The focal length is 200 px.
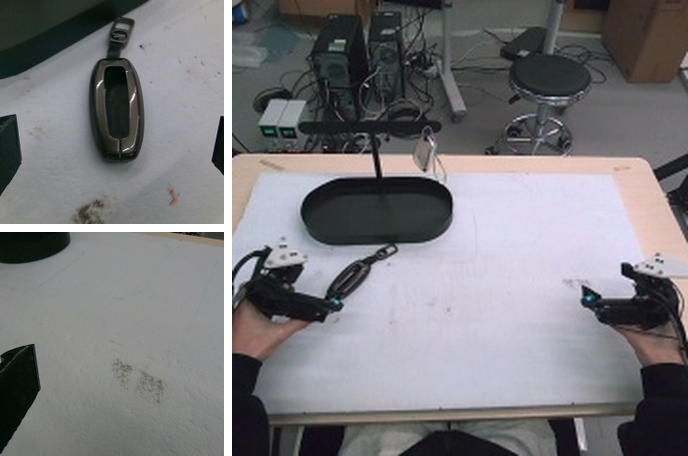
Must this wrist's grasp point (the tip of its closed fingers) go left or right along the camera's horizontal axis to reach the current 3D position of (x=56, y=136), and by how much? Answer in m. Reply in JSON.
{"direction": "left", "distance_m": 0.044}

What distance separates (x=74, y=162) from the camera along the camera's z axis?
0.482ft

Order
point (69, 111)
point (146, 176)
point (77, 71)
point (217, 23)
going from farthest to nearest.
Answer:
point (217, 23) → point (77, 71) → point (69, 111) → point (146, 176)

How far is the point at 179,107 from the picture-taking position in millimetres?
174

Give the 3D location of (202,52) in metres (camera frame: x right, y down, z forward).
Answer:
(0.089, -0.058, 0.205)

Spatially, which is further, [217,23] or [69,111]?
[217,23]

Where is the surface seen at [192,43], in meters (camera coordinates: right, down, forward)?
(0.081, -0.069, 0.211)

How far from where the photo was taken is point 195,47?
0.209 m

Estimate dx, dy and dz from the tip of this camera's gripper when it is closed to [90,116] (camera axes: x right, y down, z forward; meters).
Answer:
(-0.019, -0.004, 0.052)

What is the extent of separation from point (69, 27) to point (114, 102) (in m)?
0.086

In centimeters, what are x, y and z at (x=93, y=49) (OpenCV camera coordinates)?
(-1.9, -6.2, 20.2)

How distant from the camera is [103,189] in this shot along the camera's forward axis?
14.0 cm

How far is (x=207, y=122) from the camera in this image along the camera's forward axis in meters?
0.168

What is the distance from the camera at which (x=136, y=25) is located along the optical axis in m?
0.222

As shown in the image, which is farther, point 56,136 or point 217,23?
point 217,23

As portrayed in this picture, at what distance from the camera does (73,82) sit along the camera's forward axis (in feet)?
0.595

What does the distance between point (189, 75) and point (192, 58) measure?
22 millimetres

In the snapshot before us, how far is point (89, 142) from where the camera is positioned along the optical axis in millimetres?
155

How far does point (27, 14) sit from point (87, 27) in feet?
0.261

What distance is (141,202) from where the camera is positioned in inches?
5.40

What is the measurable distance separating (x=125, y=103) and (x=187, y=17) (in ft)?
0.472

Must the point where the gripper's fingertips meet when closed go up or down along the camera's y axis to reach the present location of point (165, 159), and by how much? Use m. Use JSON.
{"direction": "down", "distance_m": 0.027}

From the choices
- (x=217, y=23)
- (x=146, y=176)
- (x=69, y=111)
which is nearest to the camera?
(x=146, y=176)

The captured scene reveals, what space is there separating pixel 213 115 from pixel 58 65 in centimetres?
14.3

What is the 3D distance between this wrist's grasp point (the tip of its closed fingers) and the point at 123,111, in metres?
0.041

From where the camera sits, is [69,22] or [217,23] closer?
[69,22]

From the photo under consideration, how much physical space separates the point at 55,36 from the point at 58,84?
0.145 feet
